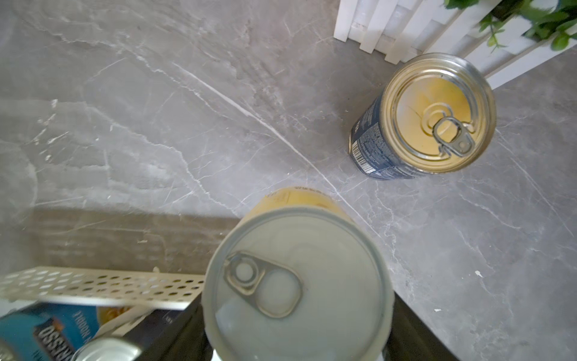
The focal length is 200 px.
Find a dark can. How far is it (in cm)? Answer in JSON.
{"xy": [423, 131], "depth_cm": 15.9}
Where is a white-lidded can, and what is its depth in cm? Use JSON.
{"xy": [299, 294], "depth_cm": 8.1}
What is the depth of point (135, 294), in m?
0.19
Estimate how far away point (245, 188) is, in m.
0.27
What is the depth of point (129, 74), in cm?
27.5
